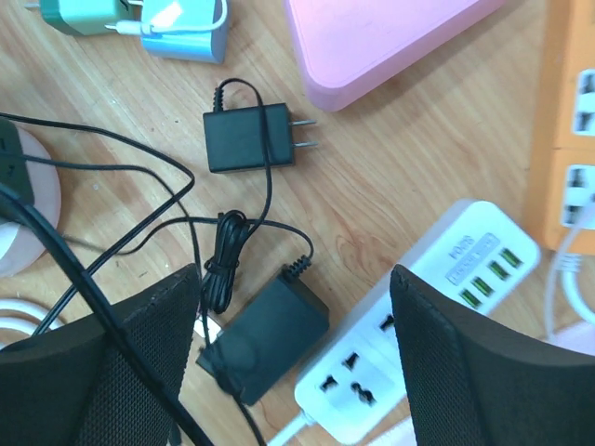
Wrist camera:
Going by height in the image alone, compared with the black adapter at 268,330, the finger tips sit higher.
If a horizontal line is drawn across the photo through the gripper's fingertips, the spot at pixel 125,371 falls below it.
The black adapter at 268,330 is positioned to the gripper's left.
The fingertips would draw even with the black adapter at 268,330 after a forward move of 1.8cm.
